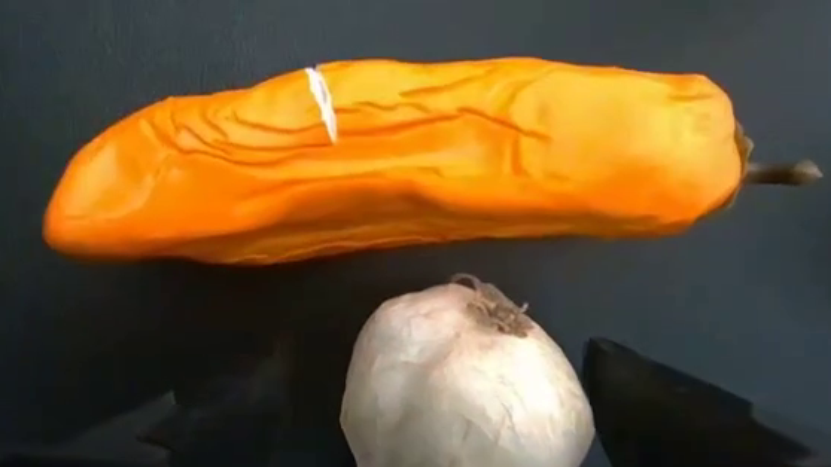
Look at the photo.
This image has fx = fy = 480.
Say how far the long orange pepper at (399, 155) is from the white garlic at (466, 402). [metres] 0.046 metres
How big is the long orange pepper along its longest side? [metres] 0.121 metres
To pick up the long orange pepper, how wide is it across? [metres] 0.035 metres
